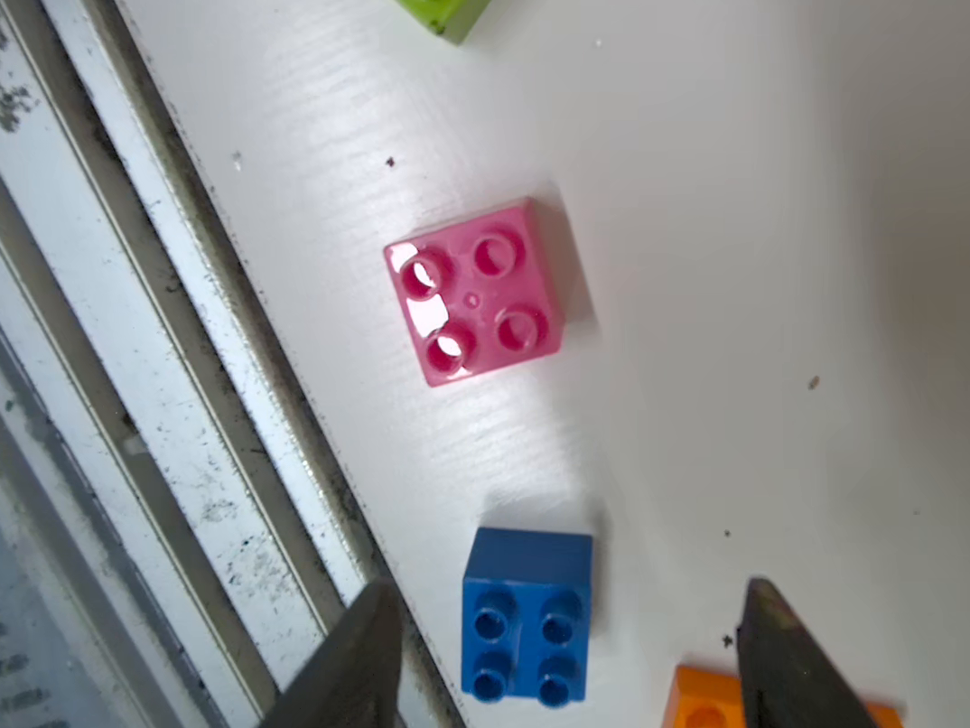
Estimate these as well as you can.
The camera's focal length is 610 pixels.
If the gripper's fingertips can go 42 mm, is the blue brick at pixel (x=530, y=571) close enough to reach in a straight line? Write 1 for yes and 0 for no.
0
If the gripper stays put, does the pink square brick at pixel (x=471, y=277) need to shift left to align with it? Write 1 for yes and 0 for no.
0
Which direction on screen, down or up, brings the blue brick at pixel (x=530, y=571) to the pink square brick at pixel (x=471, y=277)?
up
